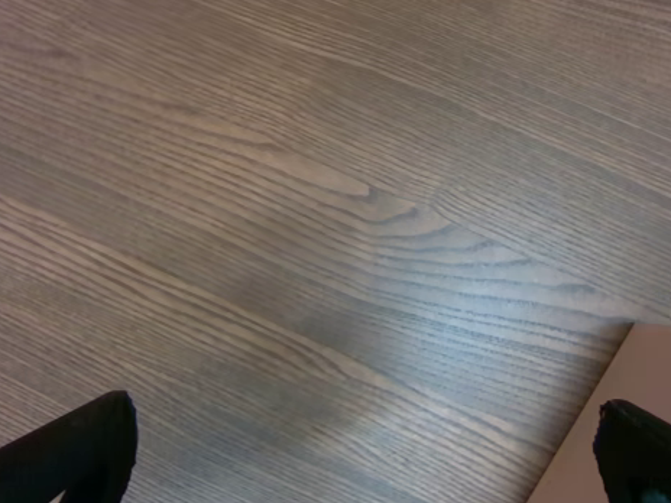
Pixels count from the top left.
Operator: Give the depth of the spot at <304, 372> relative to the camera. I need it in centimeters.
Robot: Around 34.3cm
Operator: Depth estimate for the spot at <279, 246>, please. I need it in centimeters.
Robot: Around 35.5cm
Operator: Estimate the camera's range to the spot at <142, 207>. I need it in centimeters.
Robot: Around 36.2cm
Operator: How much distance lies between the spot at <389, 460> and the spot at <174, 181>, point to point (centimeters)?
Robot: Around 26.0cm
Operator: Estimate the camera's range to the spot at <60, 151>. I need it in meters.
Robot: Around 0.370m
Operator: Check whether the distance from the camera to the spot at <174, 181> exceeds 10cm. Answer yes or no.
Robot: Yes
